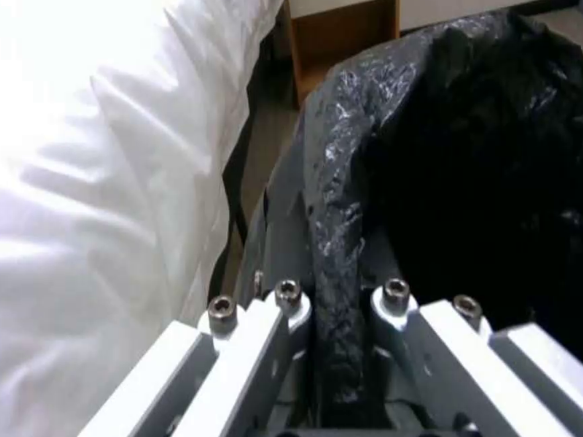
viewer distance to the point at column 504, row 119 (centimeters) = 17.0
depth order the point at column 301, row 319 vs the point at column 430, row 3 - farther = point at column 430, row 3
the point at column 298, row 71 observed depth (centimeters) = 131.5
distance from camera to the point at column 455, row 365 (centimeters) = 6.9
